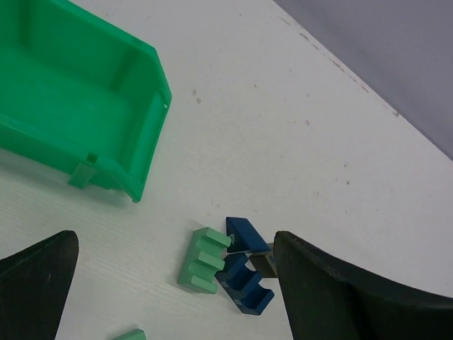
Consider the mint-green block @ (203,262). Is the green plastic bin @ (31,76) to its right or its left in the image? Left
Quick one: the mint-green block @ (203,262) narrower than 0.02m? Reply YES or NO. NO
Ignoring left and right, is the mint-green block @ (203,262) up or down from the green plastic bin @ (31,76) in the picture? Down
